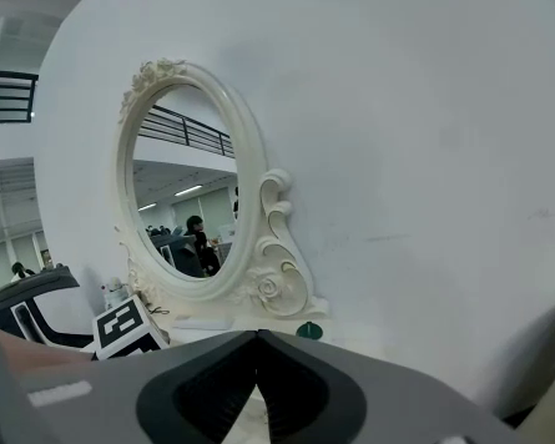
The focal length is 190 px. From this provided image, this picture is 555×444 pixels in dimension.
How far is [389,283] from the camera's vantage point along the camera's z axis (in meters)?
0.366

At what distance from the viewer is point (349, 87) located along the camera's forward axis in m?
0.322

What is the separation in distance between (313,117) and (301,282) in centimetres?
33.1

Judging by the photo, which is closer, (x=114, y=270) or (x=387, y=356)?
(x=387, y=356)

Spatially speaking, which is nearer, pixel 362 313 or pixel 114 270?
pixel 362 313

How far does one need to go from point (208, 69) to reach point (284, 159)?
0.959 feet

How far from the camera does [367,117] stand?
1.069ft

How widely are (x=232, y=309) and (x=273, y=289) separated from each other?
154mm

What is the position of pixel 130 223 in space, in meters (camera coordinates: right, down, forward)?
(-0.502, -0.004, 0.538)

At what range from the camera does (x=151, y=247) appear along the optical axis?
0.565 meters

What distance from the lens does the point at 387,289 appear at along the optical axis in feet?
1.209

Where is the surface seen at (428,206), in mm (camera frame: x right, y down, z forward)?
(296, -36, 326)

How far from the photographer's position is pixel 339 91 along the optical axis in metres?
0.328

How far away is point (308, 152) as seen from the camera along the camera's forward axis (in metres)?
0.366

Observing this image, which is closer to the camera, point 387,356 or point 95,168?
point 387,356

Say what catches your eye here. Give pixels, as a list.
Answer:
- oval mirror (182, 196)

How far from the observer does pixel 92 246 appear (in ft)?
2.154

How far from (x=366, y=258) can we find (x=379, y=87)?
340 millimetres
